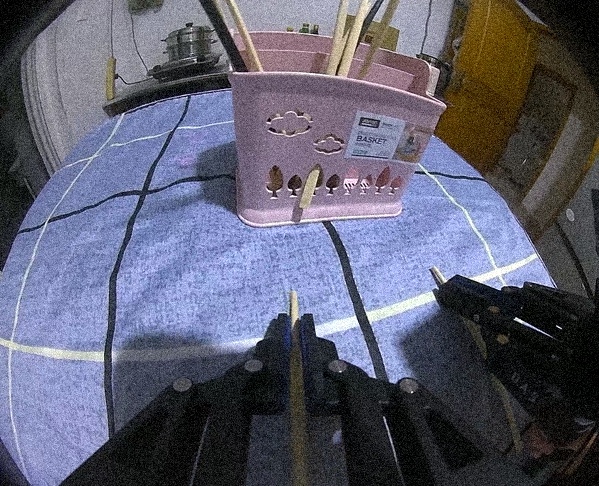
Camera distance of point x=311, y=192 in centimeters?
15.6 cm

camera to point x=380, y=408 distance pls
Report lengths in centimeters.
5.7 cm

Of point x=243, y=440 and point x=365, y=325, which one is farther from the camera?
Point x=365, y=325

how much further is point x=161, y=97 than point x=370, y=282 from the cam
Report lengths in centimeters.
61.8 cm

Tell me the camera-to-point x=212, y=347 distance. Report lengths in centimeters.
11.4 cm

